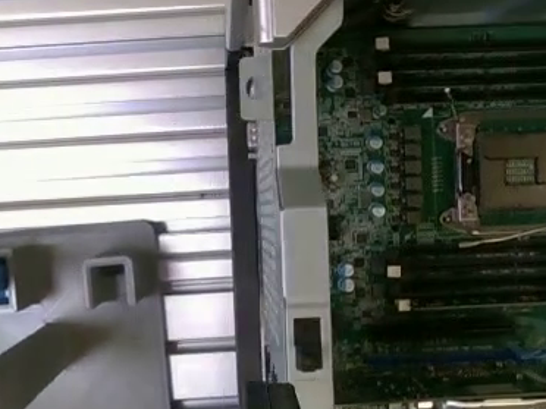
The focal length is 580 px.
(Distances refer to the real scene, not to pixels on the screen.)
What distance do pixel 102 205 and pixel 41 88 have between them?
86mm

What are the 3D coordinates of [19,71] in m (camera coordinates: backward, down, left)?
(-0.364, -0.087, 0.164)

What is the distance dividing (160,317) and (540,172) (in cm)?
25.6

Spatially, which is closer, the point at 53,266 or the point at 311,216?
the point at 311,216

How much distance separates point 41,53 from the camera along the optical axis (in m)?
0.365

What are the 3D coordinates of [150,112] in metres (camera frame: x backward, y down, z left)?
(-0.371, -0.060, 0.080)

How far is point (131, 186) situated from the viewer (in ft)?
1.213

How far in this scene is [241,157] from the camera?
14.10 inches

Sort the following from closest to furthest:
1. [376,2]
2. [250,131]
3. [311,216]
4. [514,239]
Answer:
[311,216]
[376,2]
[250,131]
[514,239]

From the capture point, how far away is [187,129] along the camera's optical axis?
1.225 feet

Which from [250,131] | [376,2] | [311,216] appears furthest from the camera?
[250,131]

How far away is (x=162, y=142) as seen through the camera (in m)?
0.372

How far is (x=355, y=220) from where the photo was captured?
36.5cm

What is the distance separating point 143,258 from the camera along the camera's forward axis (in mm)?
367

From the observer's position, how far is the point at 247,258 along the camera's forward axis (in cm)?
36.0

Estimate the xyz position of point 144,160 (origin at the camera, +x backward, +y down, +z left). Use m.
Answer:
(-0.371, -0.028, 0.084)

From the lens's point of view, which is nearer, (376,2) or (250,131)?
(376,2)

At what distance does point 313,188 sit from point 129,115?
0.637ft

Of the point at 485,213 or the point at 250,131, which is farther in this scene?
the point at 485,213

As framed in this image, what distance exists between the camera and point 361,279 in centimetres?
36.4

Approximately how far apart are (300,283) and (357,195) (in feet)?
0.544

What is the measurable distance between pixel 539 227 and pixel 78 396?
1.021ft

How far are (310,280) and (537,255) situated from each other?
0.216 metres
